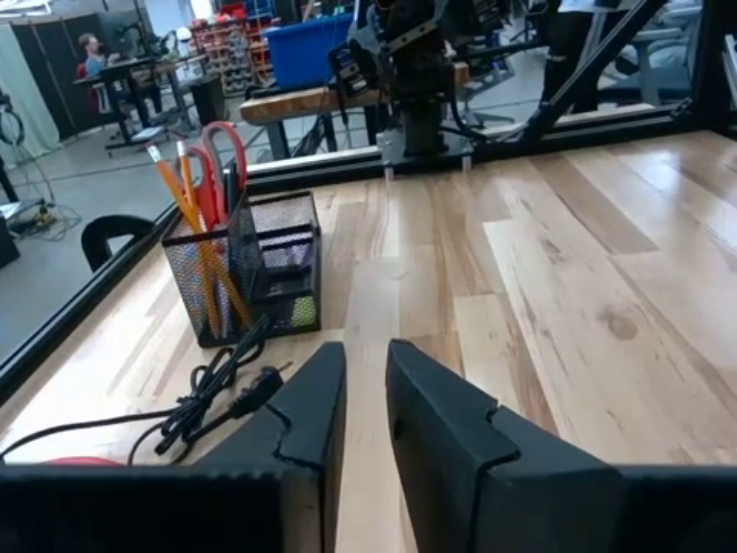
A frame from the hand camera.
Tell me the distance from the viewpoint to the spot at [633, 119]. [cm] It's roughly 72.0 cm from the lens.
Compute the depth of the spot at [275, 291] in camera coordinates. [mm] I'd say 467 mm.
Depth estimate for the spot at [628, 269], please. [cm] 41.8 cm.
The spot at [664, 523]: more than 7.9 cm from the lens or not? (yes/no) No
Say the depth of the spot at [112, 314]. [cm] Its depth is about 48.7 cm.
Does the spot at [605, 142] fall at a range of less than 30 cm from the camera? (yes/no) No
